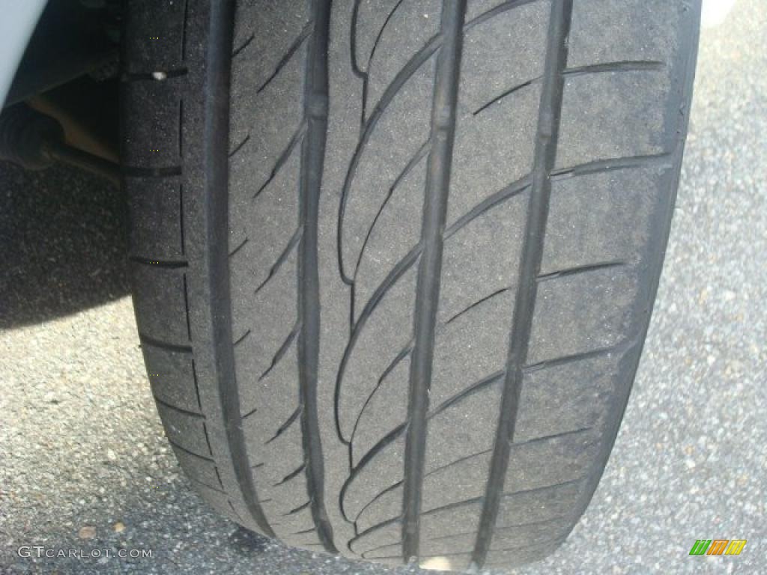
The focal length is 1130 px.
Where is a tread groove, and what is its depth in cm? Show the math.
Position in the image: (581, 269)
Edge pixels: (536, 278), (626, 261)
Apparent span = sqrt((626 - 536)^2 + (278 - 261)^2) = 92 px
Real span: about 3.9 cm
Depth = focal length * real span / apparent span = 1130 * 3.9 / 92 = 47.9 cm
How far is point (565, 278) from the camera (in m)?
0.485
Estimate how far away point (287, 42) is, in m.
0.467
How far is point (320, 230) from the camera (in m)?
0.487
